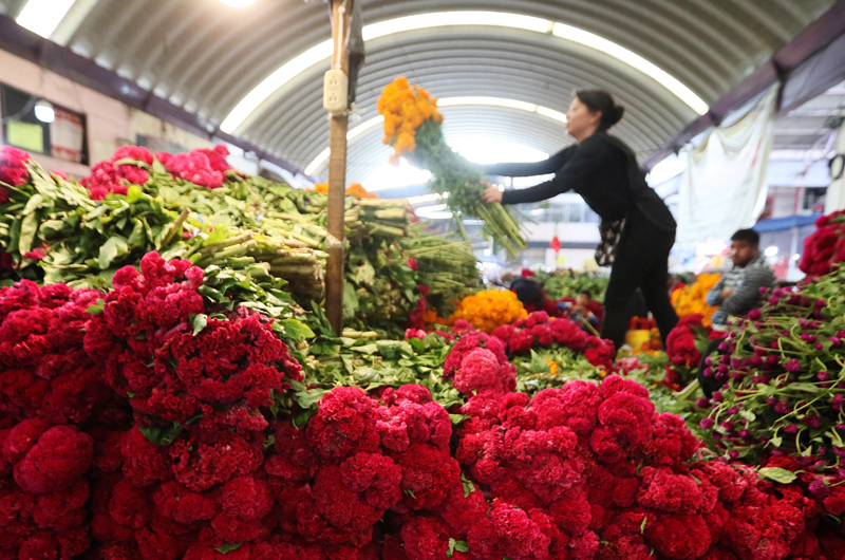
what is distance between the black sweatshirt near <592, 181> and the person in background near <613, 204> 0.15 metres
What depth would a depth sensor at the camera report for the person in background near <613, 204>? 2.41 metres
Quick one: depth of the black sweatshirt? 2.40 metres
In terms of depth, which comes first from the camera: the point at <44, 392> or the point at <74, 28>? the point at <44, 392>
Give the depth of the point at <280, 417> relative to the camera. 1.36 metres
